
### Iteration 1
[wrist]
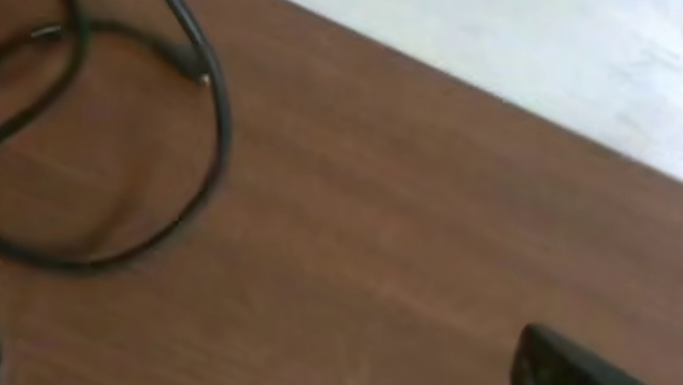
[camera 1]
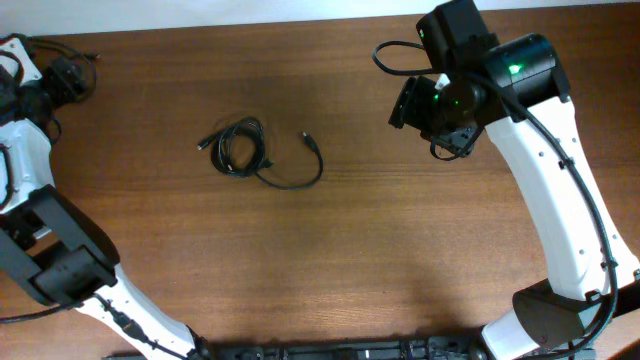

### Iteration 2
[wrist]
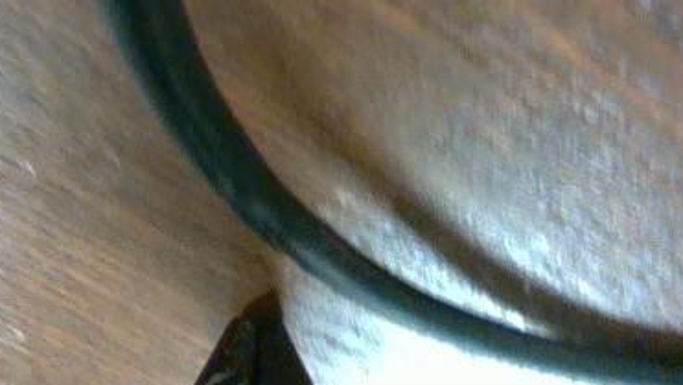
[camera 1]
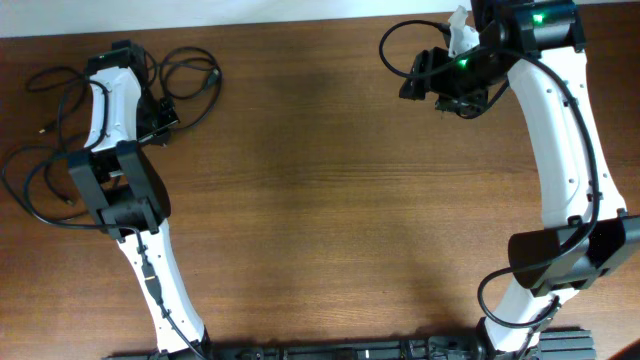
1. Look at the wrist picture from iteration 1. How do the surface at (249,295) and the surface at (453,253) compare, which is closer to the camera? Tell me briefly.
The closer one is the surface at (249,295).
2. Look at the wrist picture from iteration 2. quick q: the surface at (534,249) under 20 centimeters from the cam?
yes
